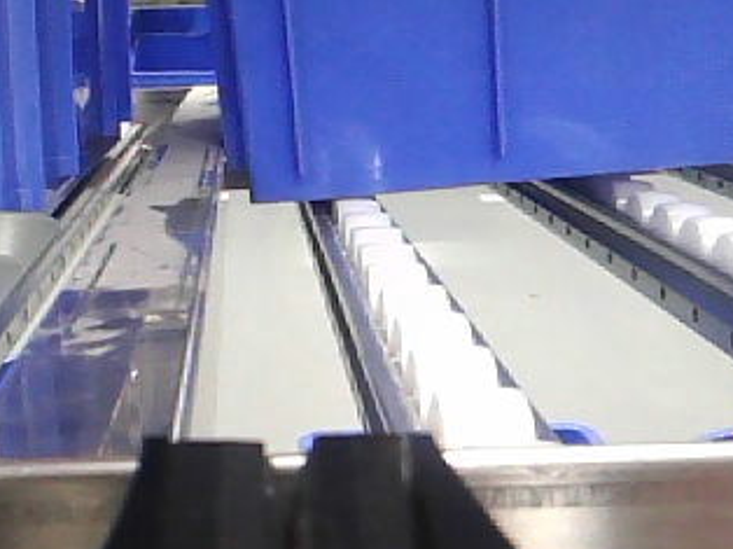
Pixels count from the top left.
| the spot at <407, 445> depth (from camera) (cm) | 10.9 |
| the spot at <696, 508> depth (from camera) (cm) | 19.2 |
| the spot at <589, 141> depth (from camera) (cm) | 58.6 |
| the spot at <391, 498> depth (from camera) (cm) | 10.0 |
